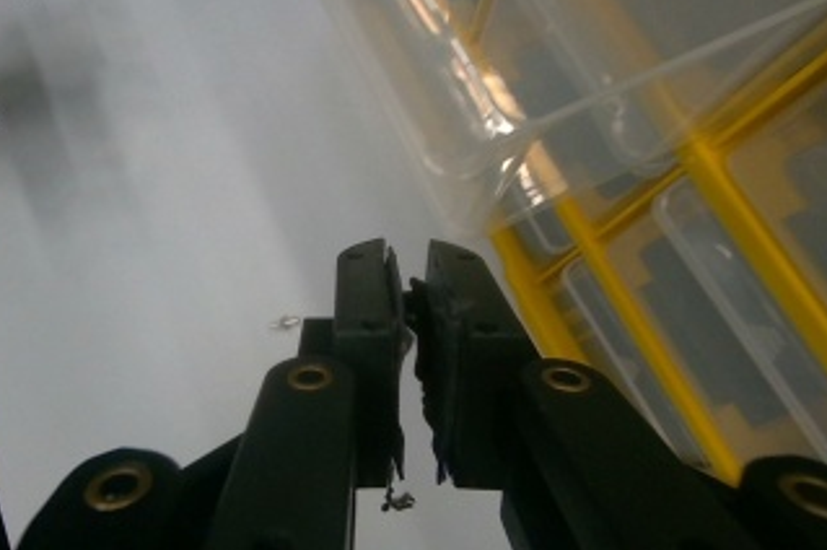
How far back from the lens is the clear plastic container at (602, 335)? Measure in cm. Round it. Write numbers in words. Twenty-eight centimetres.
